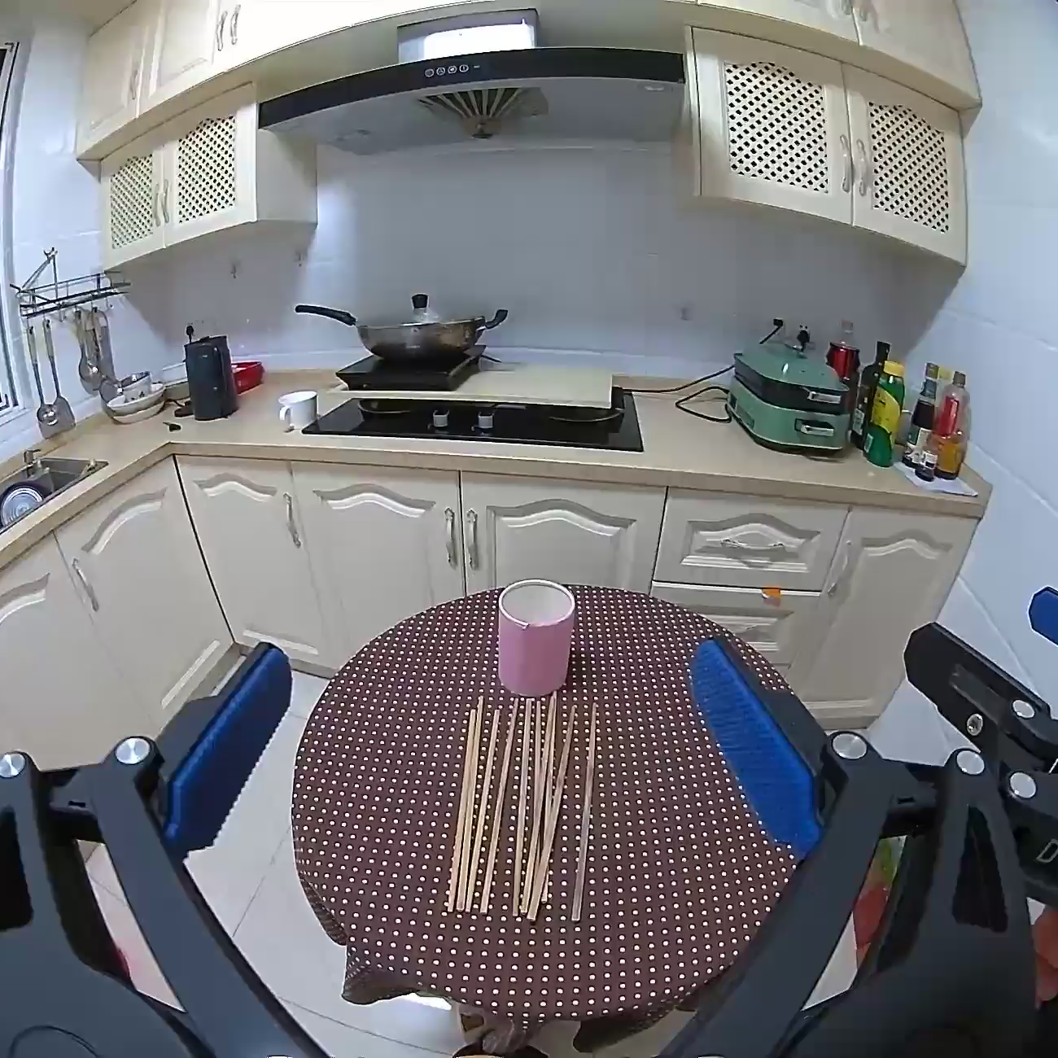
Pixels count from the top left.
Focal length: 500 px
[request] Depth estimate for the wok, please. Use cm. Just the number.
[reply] 110.0
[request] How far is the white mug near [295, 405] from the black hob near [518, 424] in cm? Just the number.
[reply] 51.6
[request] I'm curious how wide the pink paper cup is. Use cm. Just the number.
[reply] 7.6
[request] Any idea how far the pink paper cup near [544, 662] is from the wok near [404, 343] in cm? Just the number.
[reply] 83.6
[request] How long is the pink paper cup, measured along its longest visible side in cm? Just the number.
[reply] 13.1
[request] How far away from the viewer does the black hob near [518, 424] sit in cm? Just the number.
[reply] 109.4
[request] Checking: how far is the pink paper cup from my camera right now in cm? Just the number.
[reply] 50.6
